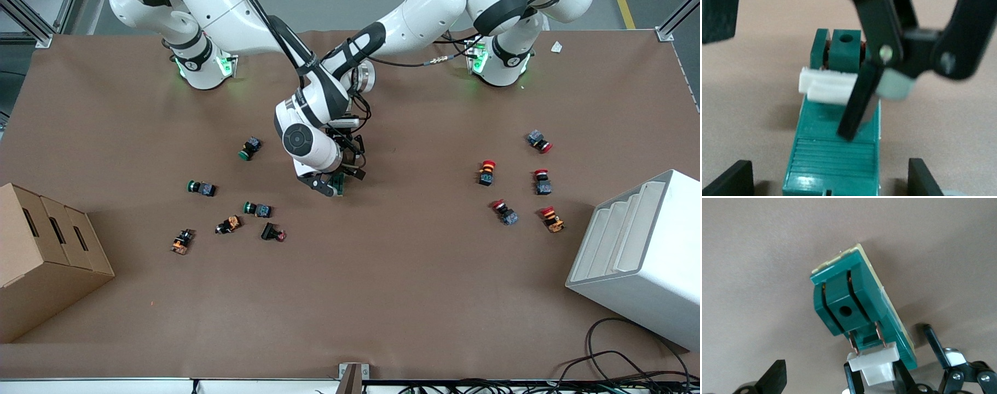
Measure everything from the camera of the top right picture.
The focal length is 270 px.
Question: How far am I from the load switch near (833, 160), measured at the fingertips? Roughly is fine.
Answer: About 5 cm straight-line.

